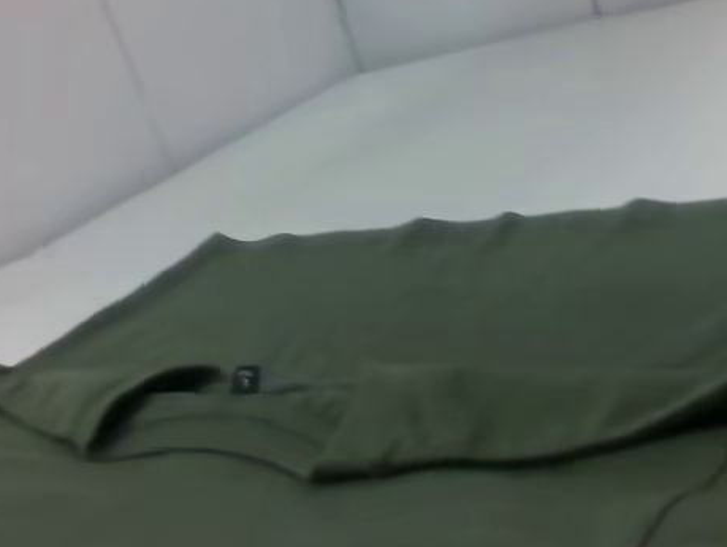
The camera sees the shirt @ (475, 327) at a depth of 18.8 inches.
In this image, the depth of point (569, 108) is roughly 32.7 inches.
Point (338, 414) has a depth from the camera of 16.7 inches.
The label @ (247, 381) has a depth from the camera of 19.1 inches.
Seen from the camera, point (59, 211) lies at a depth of 42.0 inches.
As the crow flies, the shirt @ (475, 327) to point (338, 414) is 3.7 inches.
